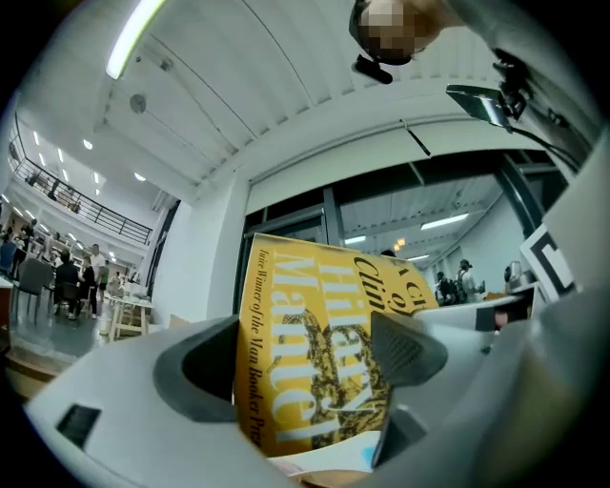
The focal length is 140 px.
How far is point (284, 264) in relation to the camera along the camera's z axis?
0.347 ft

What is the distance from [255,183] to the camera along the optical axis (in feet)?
5.057

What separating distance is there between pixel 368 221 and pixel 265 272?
3.342m

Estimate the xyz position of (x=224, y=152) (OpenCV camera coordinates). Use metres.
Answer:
(-0.993, -1.161, 1.451)

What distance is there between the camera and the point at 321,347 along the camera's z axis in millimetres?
78

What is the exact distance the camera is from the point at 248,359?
6.4cm

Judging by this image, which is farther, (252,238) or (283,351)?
(252,238)

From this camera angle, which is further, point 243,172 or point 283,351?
point 243,172

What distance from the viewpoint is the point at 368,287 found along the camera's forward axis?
4.37 inches

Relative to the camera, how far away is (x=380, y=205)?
2503 millimetres

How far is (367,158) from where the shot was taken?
95.6 cm

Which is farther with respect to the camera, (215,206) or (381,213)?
(381,213)

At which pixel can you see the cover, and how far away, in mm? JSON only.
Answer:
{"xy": [305, 354], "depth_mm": 73}

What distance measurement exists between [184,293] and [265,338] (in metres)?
1.665

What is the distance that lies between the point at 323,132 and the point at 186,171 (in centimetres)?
195.5

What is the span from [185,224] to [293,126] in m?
2.010

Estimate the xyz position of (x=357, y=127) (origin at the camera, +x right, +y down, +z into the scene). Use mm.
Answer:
(470, -1053, 1014)

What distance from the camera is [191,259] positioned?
128.8cm
